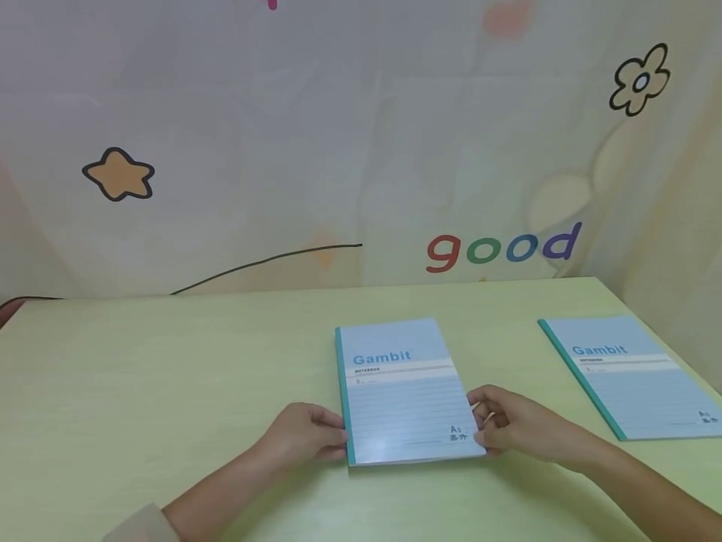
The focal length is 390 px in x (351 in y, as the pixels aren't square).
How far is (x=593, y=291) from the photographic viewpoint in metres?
0.689

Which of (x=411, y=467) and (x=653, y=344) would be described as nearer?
(x=411, y=467)

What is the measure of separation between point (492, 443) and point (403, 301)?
0.298m

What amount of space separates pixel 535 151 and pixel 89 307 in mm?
760

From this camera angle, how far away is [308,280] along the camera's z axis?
65.7 cm

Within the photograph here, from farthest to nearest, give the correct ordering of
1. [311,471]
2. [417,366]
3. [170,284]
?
[170,284] > [417,366] > [311,471]

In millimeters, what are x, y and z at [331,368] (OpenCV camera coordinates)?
(-44, 158, 561)

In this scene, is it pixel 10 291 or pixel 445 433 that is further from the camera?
pixel 10 291

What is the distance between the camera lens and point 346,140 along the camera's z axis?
535 mm

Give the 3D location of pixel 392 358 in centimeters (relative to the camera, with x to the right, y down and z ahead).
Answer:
(4.0, 12.7, 50.8)

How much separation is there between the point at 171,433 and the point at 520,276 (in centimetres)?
60.7

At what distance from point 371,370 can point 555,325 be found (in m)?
0.312

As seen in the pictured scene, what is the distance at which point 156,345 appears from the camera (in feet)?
1.808

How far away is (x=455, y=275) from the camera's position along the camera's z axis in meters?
0.695

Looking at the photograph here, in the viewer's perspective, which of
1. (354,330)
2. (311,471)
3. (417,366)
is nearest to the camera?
(311,471)

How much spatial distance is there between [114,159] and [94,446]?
39.2cm

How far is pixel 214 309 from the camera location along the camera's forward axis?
2.026ft

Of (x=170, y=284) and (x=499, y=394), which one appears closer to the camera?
(x=499, y=394)

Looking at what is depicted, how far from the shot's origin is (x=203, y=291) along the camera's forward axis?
0.645 m

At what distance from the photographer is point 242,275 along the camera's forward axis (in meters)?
0.645

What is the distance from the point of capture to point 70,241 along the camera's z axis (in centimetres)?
55.2

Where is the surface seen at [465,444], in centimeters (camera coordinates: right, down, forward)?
(11.0, 20.4, 41.7)

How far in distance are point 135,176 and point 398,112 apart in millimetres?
366
